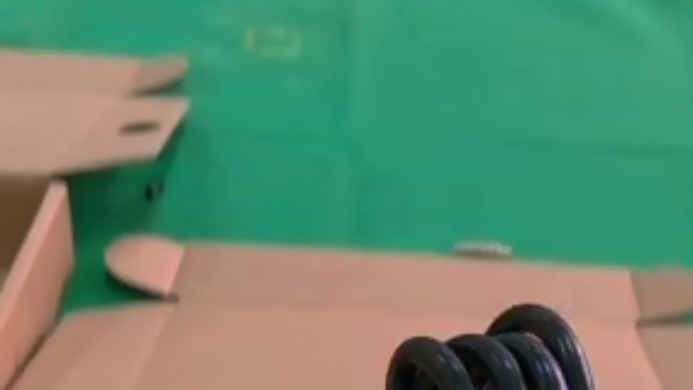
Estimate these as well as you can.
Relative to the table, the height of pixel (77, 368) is 0.7 in.
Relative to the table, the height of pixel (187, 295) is 0.0 in.
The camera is 12.8 in above the table.
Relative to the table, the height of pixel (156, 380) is 0.7 in.
